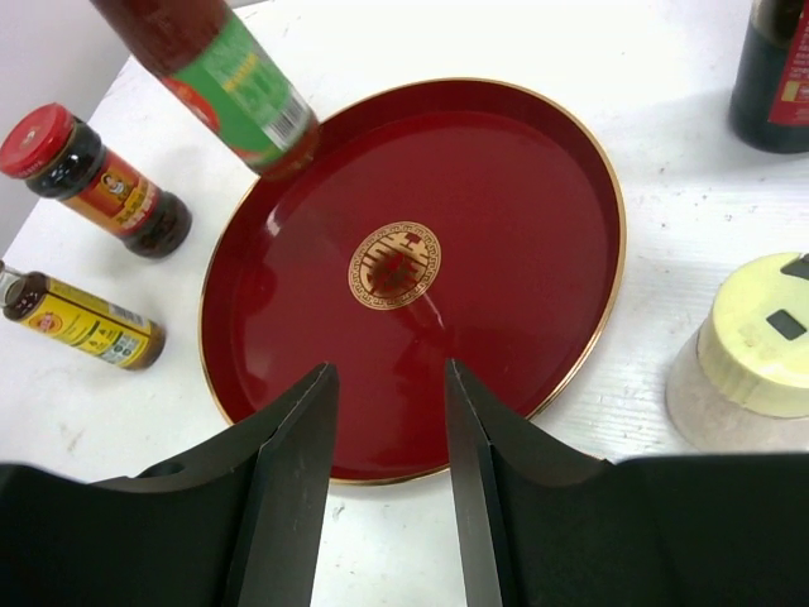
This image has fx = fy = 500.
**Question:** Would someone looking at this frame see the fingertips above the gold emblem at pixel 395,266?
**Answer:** No.

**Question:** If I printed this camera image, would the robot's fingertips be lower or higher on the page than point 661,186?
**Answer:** The robot's fingertips are lower in the camera image.

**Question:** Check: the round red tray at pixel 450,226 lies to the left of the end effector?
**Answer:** No

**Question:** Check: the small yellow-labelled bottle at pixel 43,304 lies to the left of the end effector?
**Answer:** Yes

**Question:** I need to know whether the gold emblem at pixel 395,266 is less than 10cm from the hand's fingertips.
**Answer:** No

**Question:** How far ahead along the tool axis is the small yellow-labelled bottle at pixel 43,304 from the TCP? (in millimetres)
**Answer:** About 135mm, forward only.

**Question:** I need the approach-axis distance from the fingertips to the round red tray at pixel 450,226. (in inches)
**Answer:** I'd say 7.2in.

